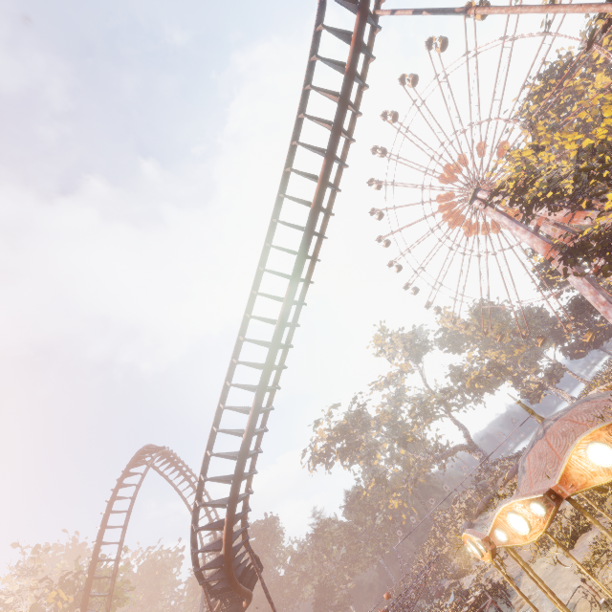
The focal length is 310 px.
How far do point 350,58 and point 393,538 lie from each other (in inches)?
3310

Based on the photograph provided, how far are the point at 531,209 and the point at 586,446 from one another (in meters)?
27.2

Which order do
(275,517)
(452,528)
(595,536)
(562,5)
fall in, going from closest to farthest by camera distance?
(562,5) → (595,536) → (452,528) → (275,517)

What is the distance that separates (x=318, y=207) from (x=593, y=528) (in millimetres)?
24533

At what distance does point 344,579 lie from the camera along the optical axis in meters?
77.4

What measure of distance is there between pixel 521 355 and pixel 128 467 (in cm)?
7411

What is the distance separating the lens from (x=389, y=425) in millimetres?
48594

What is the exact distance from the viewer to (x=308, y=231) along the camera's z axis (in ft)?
35.4

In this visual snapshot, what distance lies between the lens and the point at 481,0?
2516cm

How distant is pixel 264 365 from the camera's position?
11.5m

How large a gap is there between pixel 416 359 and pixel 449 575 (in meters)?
33.2

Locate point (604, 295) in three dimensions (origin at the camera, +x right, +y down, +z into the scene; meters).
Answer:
(31.49, -1.16, 32.25)

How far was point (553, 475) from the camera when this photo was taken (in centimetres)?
686

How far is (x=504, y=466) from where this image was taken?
45844mm

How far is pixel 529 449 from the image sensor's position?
824 cm

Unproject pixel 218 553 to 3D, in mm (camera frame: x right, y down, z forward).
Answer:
(-8417, 23780, 29438)

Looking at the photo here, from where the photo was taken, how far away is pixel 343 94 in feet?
32.9

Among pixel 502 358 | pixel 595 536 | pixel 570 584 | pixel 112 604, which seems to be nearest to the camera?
pixel 570 584

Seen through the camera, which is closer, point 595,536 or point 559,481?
point 559,481

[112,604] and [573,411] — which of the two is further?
[112,604]

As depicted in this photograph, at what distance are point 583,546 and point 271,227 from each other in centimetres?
2433

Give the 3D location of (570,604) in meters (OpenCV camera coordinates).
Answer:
(12.10, 13.68, 14.01)

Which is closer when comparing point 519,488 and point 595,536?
point 519,488
